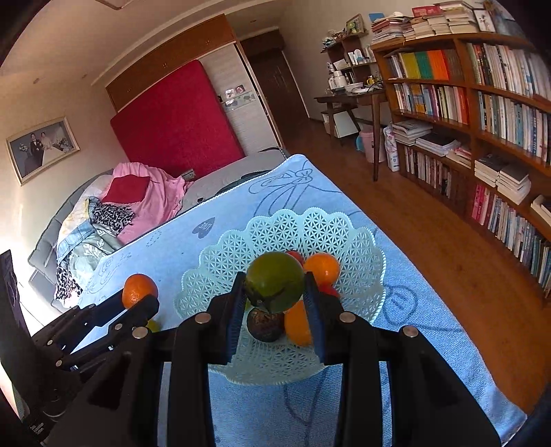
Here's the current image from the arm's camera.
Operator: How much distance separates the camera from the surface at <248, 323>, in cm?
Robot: Roughly 19.9 cm
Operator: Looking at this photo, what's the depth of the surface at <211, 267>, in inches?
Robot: Roughly 10.3 in
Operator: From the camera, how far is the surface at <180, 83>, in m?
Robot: Roughly 2.356 m
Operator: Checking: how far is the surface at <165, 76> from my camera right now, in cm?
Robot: Roughly 242.1 cm
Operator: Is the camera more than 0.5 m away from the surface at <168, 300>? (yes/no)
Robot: No
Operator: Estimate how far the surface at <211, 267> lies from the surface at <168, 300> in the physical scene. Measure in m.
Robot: Roughly 0.136 m
